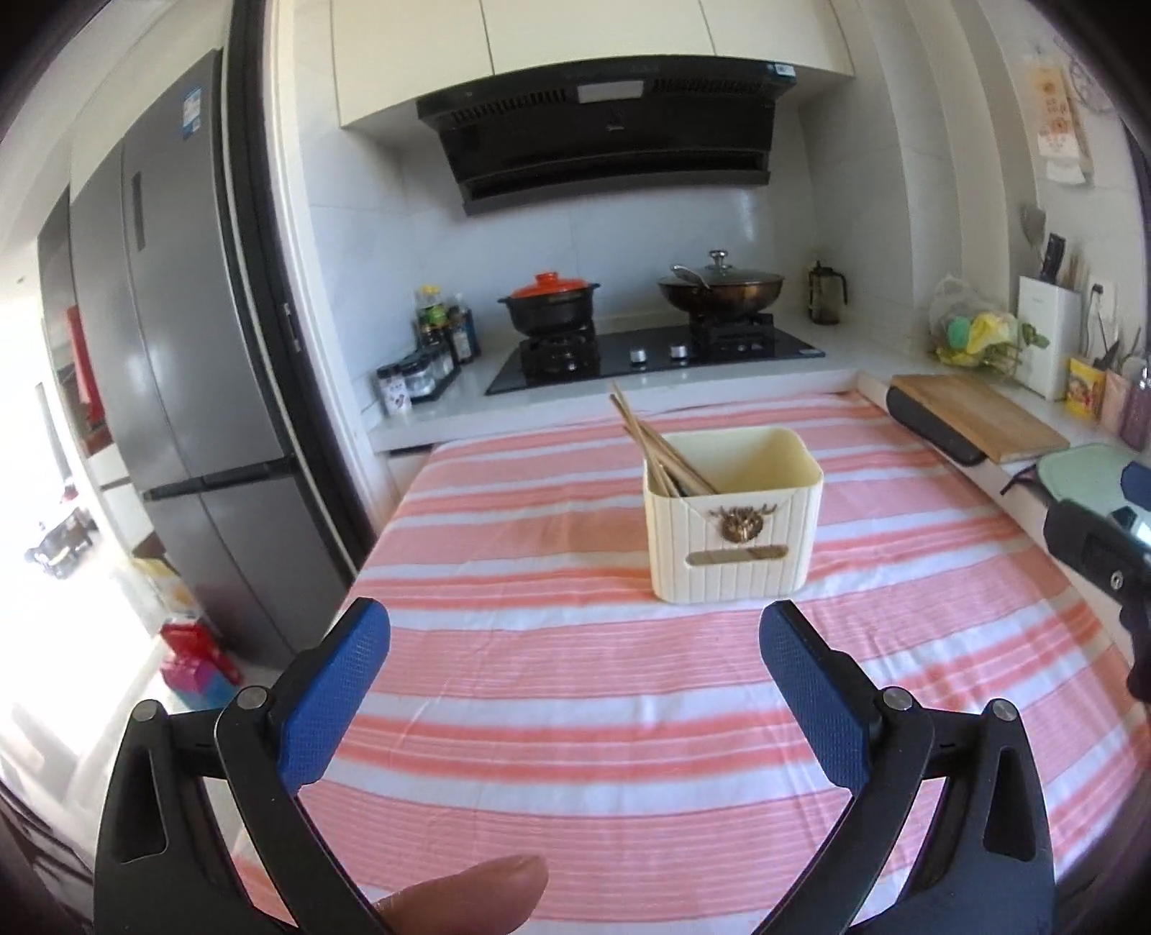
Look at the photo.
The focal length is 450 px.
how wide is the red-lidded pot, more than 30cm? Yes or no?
no
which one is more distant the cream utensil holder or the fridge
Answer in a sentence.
Measured from the camera, the farther of the cream utensil holder and the fridge is the fridge.
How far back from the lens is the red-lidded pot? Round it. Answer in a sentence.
In camera coordinates, the red-lidded pot has a depth of 97cm.
